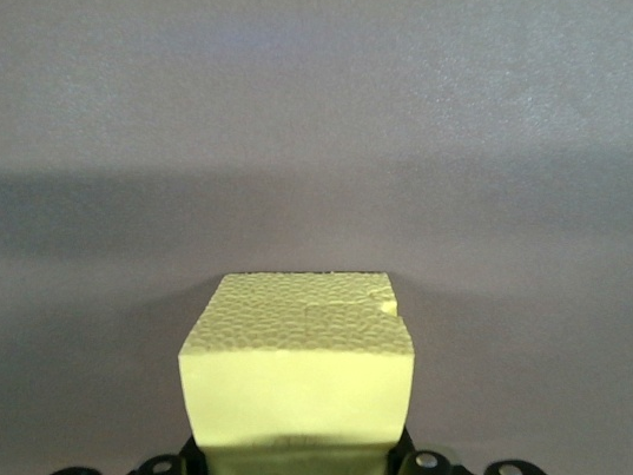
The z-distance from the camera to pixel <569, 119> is 0.157 m.
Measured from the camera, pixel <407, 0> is 0.150 m away.
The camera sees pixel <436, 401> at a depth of 0.179 m.
